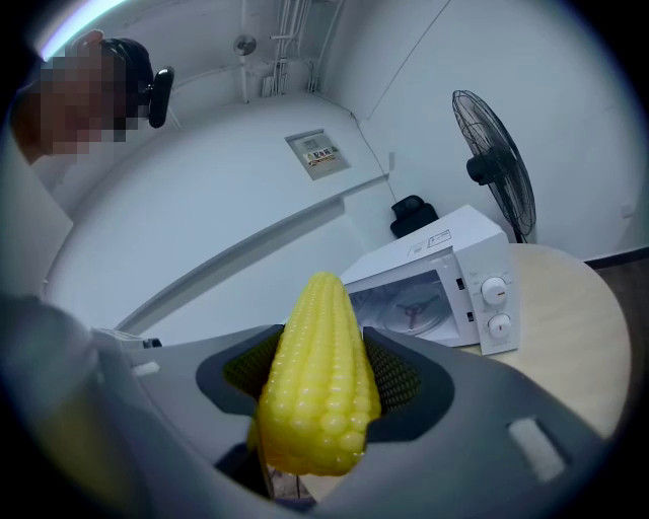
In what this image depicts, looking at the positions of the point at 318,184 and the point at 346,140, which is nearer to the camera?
the point at 318,184

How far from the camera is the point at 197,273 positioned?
39.62 inches

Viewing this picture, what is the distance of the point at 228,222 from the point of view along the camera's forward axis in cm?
100.8

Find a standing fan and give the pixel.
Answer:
[492, 167]

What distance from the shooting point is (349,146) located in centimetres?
140.1

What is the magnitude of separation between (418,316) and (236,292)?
3.883ft

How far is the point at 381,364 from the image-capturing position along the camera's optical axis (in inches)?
2.55

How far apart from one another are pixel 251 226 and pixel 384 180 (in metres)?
1.380

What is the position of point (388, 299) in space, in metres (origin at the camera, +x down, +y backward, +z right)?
(0.182, -0.589, 0.260)

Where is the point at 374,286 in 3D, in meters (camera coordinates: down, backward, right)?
(0.072, -0.339, 0.113)

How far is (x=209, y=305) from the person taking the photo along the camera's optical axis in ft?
3.287

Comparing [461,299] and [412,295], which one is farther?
[412,295]

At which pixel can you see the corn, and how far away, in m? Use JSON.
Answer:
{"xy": [318, 375], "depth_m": 0.057}

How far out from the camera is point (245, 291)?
1100 mm

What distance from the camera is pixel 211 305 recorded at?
100.7 cm

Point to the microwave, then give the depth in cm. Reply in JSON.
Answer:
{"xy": [435, 284], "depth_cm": 46.8}

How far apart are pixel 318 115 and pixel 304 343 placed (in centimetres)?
208.3

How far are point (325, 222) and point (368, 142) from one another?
42.73 inches

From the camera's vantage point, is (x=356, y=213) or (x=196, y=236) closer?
(x=196, y=236)

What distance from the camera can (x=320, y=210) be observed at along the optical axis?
1356 millimetres
